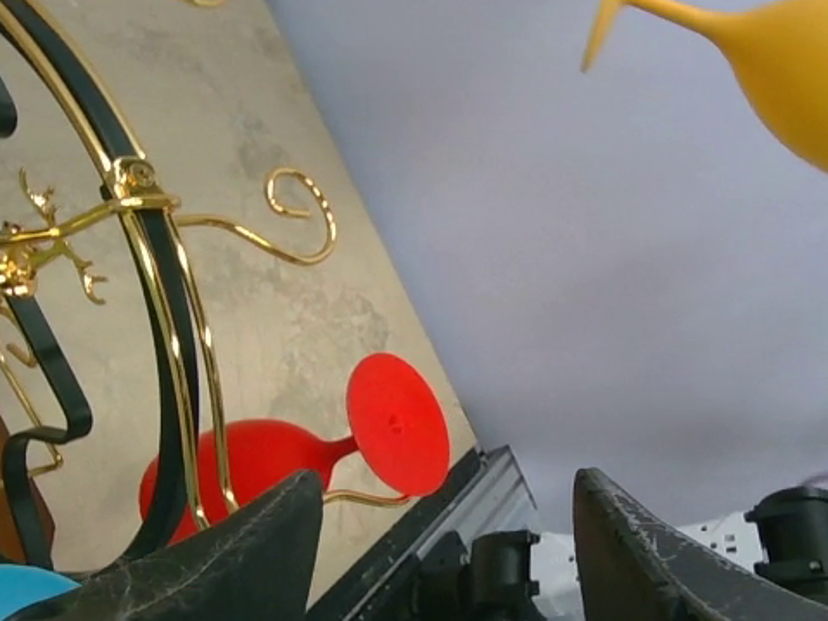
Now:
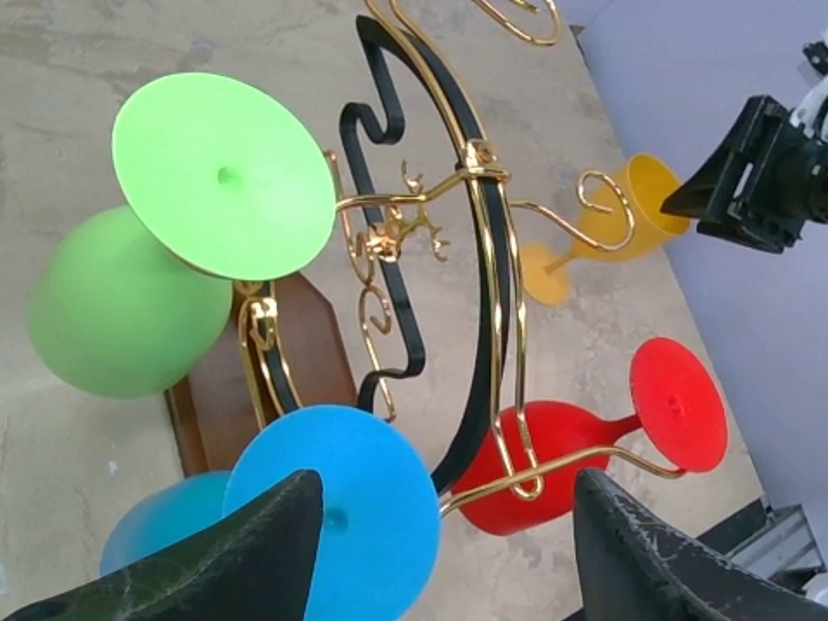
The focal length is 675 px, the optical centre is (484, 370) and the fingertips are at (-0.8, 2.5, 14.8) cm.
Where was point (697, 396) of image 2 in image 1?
[418, 410]
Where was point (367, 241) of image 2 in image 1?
out of view
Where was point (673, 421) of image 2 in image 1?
[394, 442]
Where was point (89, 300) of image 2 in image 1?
out of view
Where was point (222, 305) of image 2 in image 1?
out of view
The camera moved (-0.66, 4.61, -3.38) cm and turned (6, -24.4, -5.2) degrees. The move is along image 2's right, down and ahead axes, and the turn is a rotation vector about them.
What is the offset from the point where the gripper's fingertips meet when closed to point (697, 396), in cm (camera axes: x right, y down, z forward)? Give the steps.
In image 1: (418, 410)
Lens distortion: small
With the camera's turn undone = (418, 410) rotated by (-6, 24.4, 5.2) degrees = (708, 494)
Shift in y = 494 - 396 = 98 px
Pixels from centre = 494 - 370 = 124 px
Depth = (focal length · move down - pixels from centre · move ahead) / shift = (675 · 4.61 - 124 · (-3.38)) / 98 = (3111.75 - (-419.12)) / 98 = 3530.87 / 98 = 36.0 cm
Right of the camera = (x - centre x) · depth / focal length = (697 - 484) · 36.0 / 675 = 11.4 cm
Down from the camera = (y - centre y) · depth / focal length = (396 - 370) · 36.0 / 675 = 1.4 cm
Offset = (right, down, depth) - fingertips = (11.4, 1.4, 36.0) - (-0.8, 2.5, 14.8) = (12.2, -1.1, 21.2) cm
Between the fingers? no
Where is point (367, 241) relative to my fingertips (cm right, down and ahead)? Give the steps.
In image 1: out of view, so can't triangulate
Estimated depth ≈ 34.9 cm
Right of the camera = (x - centre x) · depth / focal length = (367 - 484) · 34.9 / 675 = -6.0 cm
Down from the camera = (y - centre y) · depth / focal length = (241 - 370) · 34.9 / 675 = -6.7 cm
Offset = (right, down, depth) - fingertips = (-6.0, -6.7, 34.9) - (-0.8, 2.5, 14.8) = (-5.2, -9.2, 20.1) cm
Between the fingers? no
